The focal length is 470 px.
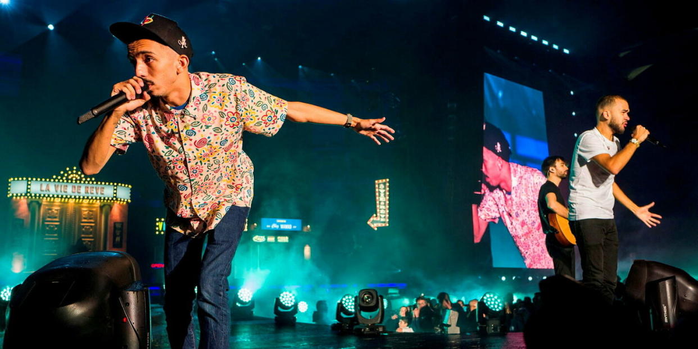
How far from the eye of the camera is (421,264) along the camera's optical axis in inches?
792

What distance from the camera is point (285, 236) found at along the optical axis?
86.4ft

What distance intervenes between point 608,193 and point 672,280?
2.98ft

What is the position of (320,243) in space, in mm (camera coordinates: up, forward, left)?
(-3975, 27219, 1678)

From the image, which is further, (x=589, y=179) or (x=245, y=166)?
(x=589, y=179)

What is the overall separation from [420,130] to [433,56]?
308 centimetres

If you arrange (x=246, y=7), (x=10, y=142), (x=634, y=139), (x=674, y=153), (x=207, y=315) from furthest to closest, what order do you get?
1. (x=10, y=142)
2. (x=246, y=7)
3. (x=674, y=153)
4. (x=634, y=139)
5. (x=207, y=315)

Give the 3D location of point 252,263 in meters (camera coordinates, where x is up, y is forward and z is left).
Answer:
(-4.74, 24.91, 5.14)

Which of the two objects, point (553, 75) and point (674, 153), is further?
point (553, 75)

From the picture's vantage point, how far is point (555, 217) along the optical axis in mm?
5961

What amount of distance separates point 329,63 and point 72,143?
1240 centimetres

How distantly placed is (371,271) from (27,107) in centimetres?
1758

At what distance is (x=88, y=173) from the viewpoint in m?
2.72

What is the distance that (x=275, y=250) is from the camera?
26047 millimetres

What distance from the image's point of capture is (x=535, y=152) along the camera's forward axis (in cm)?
1809

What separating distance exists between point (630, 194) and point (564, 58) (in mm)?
5847

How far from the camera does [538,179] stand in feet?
59.6

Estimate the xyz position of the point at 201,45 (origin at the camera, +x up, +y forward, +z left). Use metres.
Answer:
(5.29, 19.30, 6.06)

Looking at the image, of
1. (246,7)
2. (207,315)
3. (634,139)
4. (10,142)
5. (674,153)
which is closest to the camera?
(207,315)

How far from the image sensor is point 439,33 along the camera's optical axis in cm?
1688

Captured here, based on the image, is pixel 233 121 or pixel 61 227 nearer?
pixel 233 121

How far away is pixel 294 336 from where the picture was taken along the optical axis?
18.3 ft

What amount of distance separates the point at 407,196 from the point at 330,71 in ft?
21.7
